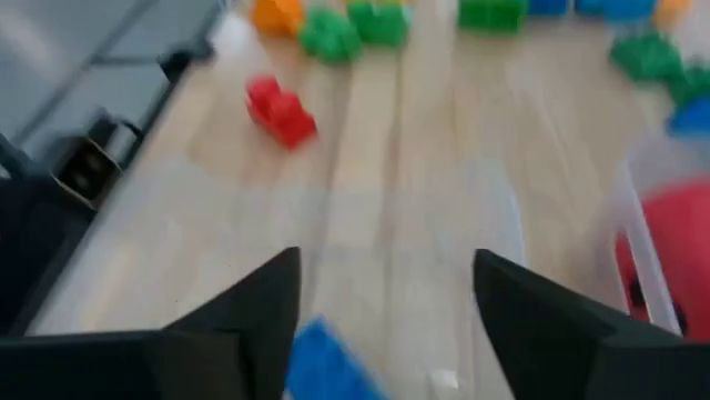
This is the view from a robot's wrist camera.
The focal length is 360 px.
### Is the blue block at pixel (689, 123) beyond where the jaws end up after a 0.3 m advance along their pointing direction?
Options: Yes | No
No

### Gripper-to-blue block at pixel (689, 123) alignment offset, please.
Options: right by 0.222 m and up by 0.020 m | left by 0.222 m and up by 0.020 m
right by 0.222 m and up by 0.020 m

